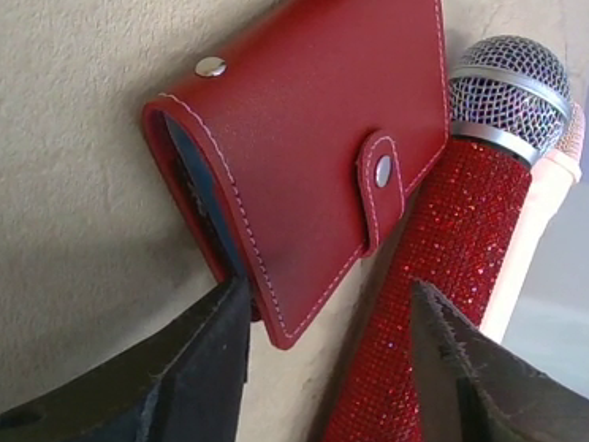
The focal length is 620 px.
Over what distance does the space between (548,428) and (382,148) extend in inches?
4.69

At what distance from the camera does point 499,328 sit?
0.26 metres

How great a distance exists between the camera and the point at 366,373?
0.698ft

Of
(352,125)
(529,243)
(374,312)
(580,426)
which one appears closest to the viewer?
(580,426)

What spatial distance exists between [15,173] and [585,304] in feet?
0.88

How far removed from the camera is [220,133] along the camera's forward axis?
0.422ft

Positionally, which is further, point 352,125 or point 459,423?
point 352,125

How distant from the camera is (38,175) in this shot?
0.12 m

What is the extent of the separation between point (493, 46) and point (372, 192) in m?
0.09

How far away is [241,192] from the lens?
0.14 meters

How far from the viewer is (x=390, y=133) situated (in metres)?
0.18

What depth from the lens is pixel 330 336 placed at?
0.718 ft

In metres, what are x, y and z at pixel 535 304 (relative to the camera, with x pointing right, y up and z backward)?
(0.123, -0.043, -0.305)

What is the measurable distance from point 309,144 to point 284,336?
51mm

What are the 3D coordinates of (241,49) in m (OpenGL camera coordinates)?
(-0.012, 0.038, -0.138)

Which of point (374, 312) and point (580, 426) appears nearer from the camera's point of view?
point (580, 426)

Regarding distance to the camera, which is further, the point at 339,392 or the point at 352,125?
the point at 339,392

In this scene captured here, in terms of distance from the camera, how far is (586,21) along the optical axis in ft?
1.32

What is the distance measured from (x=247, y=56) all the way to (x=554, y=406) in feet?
0.31

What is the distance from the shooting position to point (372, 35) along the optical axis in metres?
0.16

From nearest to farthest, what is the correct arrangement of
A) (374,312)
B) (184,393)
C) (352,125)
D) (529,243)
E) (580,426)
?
(580,426) → (184,393) → (352,125) → (374,312) → (529,243)

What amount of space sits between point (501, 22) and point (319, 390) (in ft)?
0.61

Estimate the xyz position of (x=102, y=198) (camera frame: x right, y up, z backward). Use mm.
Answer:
(-40, 5, -133)
